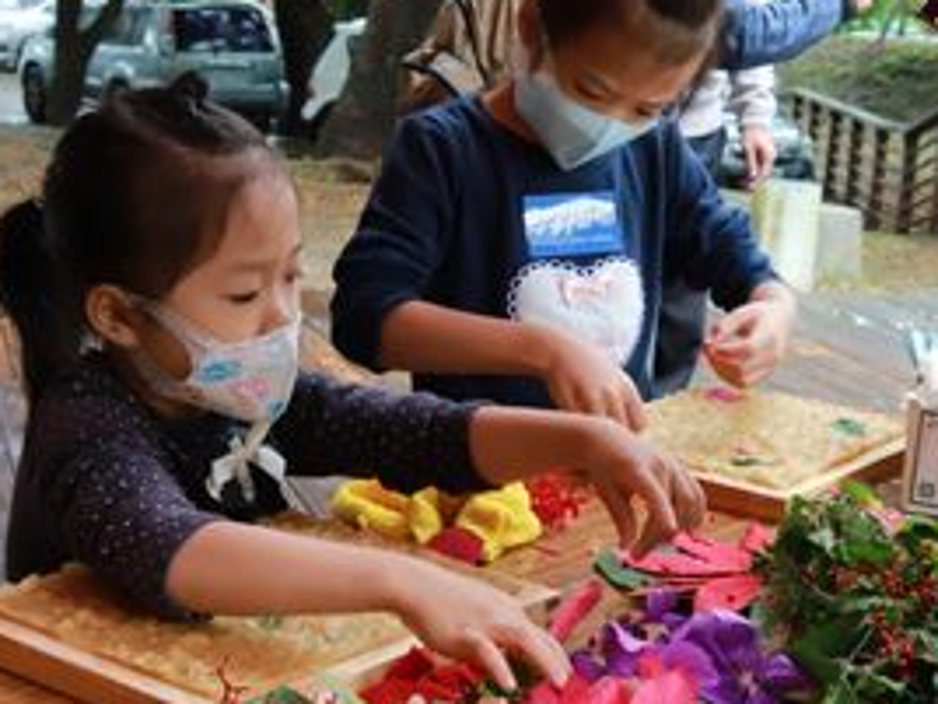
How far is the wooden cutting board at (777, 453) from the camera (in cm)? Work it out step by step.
Opposite edges: (648, 434), (901, 466)
True size ≈ 36.5 cm
Size in pixels = √((901 − 648)² + (466 − 434)²) = 255 px
Focal length ≈ 1760 px
Depth = focal length × true size ÷ size in pixels = 1760 × 36.5 ÷ 255 = 251.9 cm
